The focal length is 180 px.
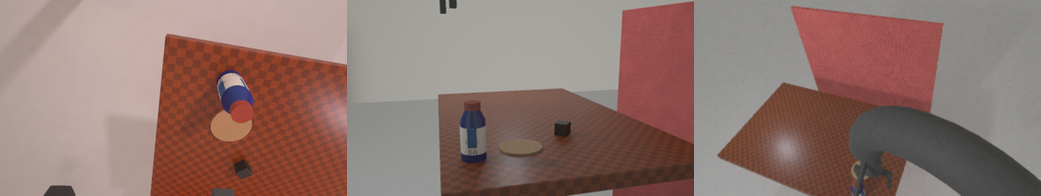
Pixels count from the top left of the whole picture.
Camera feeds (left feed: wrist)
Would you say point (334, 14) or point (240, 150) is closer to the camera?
point (240, 150)

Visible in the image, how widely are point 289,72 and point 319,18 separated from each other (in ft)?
3.03

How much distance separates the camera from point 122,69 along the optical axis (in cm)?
118.9

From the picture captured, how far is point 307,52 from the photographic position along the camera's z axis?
1011mm

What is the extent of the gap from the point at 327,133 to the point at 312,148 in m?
0.05

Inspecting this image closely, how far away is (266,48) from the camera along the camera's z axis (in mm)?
1025

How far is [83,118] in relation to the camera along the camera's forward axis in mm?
1415

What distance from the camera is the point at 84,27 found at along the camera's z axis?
1084mm

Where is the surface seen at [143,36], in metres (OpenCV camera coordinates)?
(-0.170, -0.354, 1.072)

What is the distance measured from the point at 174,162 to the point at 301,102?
12.27 inches

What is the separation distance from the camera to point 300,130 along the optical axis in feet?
1.21

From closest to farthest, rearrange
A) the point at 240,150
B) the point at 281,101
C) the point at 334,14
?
the point at 281,101 < the point at 240,150 < the point at 334,14

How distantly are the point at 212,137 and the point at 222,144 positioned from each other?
1.26 inches

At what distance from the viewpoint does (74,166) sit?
170.5 centimetres

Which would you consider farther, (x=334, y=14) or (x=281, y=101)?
(x=334, y=14)

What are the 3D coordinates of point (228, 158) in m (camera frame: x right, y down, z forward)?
(0.134, 0.149, 0.429)

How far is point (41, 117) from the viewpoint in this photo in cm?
144.9
